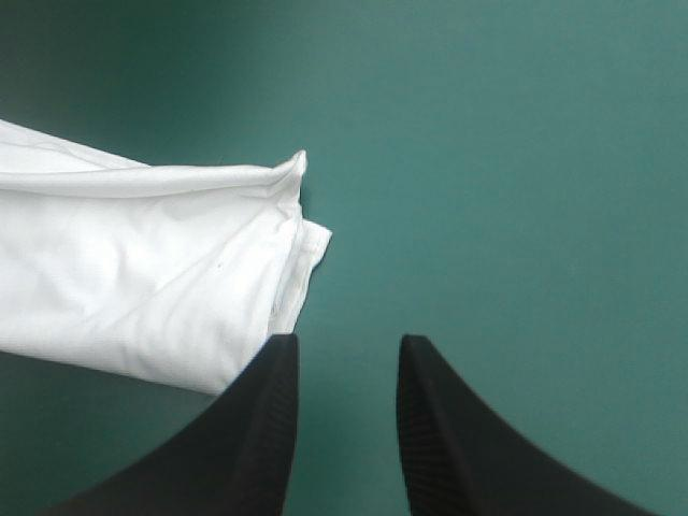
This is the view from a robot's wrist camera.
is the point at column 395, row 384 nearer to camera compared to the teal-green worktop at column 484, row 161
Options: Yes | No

Yes

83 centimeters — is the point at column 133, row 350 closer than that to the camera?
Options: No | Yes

Yes

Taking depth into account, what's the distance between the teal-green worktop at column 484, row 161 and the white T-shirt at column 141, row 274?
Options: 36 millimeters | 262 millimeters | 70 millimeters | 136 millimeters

262 millimeters

